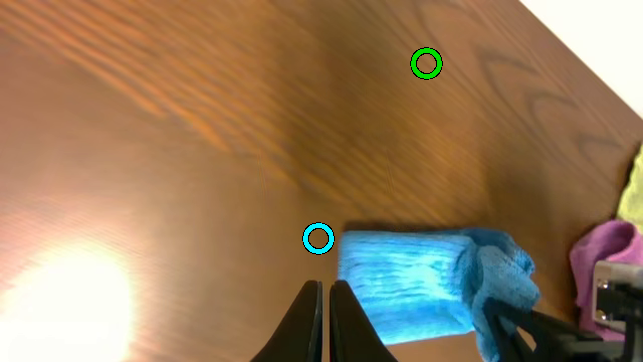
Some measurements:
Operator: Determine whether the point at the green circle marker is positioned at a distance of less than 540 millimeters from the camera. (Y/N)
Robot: Y
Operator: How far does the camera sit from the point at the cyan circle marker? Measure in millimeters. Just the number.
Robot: 321
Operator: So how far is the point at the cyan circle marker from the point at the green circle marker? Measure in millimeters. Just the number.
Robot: 229
